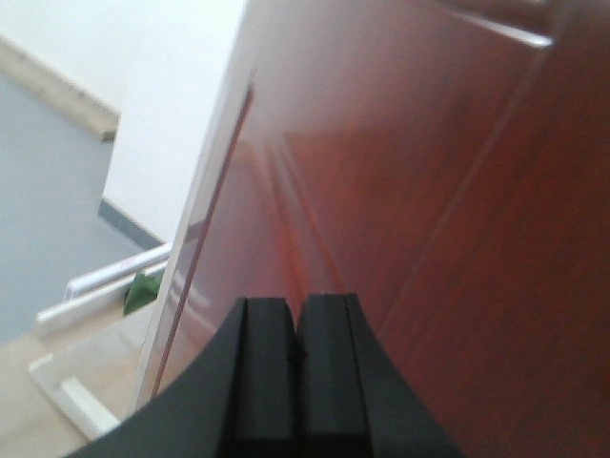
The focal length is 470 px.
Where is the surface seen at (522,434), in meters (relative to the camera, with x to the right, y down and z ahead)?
(0.092, 0.091, 0.191)

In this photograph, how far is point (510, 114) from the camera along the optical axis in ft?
0.58

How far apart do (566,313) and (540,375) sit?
1.10 inches

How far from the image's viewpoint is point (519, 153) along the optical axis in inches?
6.95

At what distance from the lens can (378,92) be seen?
8.61 inches

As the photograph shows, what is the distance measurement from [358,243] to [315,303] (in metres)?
0.14

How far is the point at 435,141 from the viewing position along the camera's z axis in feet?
0.65

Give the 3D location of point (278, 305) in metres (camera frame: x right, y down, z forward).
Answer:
(-0.003, 0.021, 0.100)

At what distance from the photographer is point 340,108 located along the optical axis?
0.24m

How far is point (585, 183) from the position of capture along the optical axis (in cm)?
16.5

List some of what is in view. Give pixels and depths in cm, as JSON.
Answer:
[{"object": "glossy red-brown door panel", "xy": [429, 191], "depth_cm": 20.3}]

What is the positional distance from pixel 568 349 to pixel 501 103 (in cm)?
9.6

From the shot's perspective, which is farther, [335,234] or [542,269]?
[335,234]

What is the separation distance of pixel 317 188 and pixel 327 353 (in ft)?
0.59

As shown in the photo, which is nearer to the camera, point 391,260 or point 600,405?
point 600,405

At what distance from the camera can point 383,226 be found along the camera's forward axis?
0.22m

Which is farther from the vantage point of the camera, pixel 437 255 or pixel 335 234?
pixel 335 234

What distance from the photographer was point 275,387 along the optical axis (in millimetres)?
78
